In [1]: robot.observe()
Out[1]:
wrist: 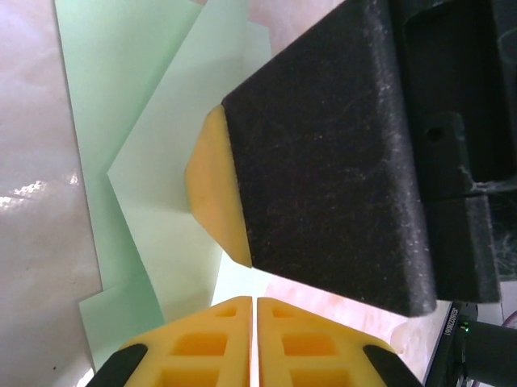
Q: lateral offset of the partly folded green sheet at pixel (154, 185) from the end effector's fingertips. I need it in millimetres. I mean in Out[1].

left by 35

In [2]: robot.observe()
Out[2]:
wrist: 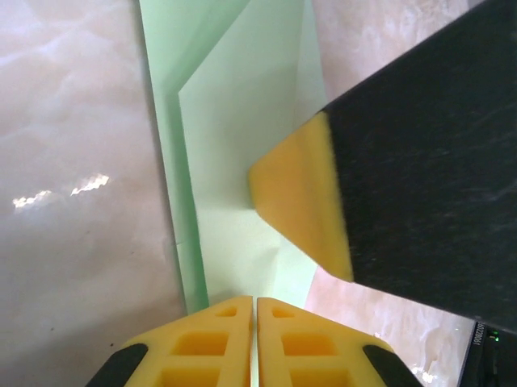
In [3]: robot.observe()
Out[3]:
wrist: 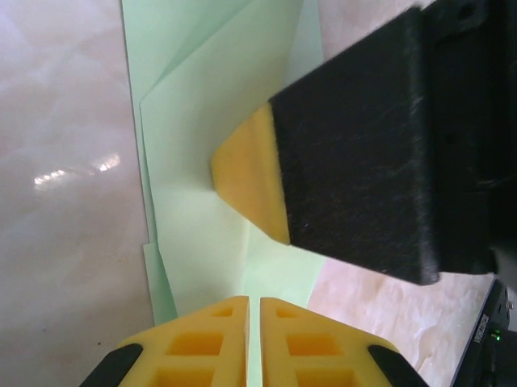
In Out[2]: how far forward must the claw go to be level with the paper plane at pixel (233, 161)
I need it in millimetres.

34

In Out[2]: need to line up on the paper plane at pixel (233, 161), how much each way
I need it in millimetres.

left by 8, up by 35

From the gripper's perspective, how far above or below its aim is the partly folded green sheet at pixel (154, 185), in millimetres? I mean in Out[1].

up by 28

